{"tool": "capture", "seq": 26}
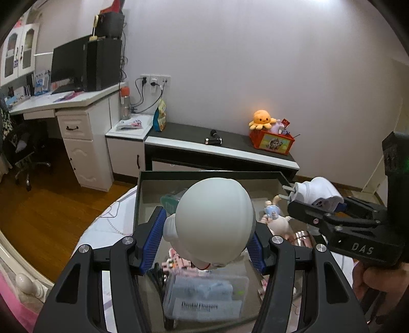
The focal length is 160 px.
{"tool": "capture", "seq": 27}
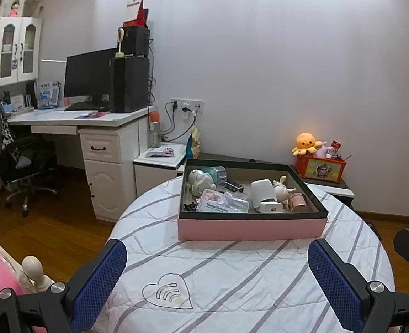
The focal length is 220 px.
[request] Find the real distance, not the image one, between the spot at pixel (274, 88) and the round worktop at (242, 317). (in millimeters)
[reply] 1458 millimeters
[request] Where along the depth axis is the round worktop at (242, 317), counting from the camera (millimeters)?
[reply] 229 millimeters
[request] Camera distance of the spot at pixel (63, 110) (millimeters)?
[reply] 1534 millimeters
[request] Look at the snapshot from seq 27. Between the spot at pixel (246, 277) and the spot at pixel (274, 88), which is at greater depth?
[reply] The spot at pixel (274, 88)
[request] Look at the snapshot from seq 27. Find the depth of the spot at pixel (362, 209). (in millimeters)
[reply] 1575 millimeters
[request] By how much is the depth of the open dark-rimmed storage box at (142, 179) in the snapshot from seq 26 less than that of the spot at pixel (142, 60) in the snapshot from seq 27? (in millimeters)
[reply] 1082 millimeters
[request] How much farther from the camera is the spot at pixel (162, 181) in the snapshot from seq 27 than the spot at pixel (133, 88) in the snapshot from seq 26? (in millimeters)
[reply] 324 millimeters
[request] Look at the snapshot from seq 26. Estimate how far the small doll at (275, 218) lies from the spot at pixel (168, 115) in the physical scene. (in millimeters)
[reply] 1204 millimeters
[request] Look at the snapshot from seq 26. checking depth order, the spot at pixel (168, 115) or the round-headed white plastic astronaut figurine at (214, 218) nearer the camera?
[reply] The round-headed white plastic astronaut figurine at (214, 218)
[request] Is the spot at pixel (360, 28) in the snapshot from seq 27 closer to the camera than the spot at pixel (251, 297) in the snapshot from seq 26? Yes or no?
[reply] No
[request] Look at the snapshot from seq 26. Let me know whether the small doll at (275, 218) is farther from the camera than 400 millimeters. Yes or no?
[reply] No
